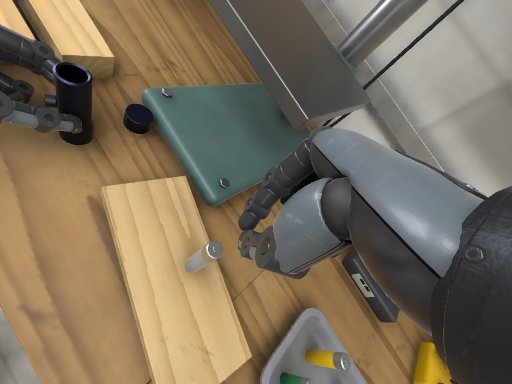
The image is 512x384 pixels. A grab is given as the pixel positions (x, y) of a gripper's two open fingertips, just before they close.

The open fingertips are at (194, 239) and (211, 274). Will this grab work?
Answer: Yes

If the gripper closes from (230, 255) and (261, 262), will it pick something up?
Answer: No

